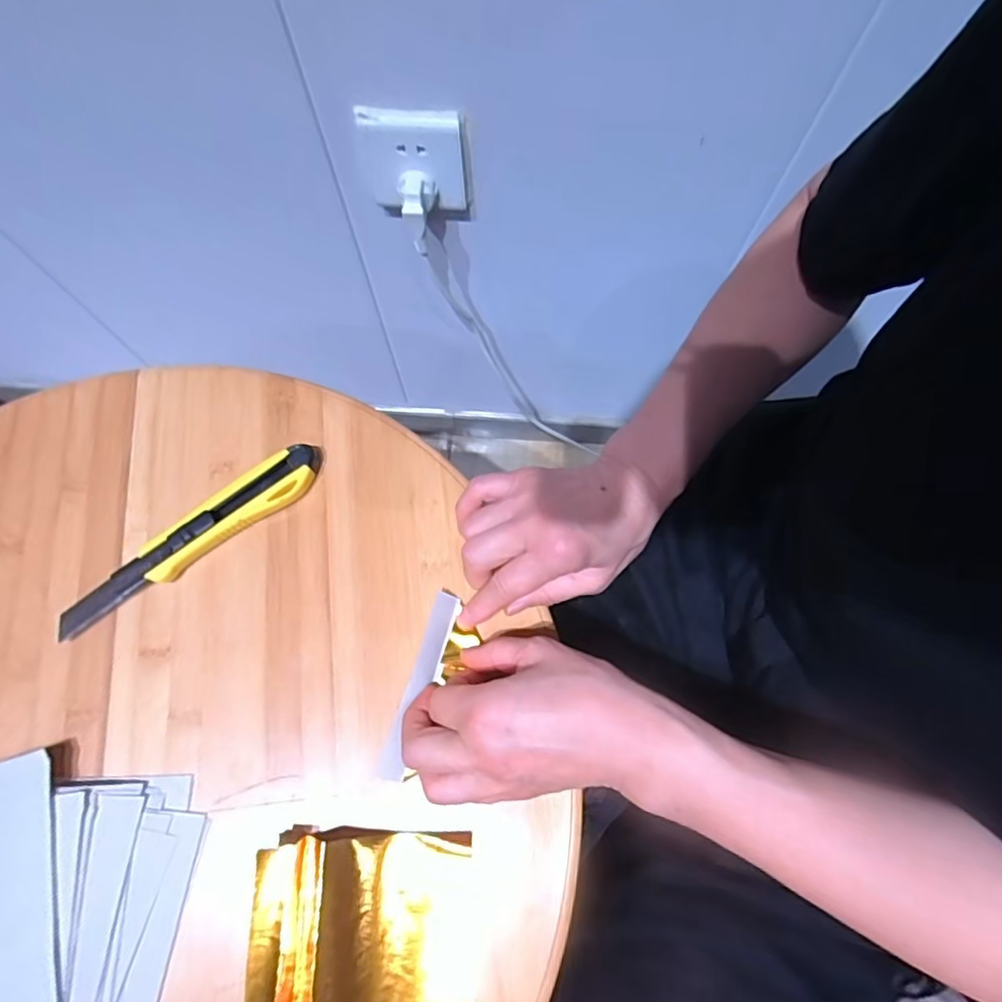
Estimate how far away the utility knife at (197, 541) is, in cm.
38.2
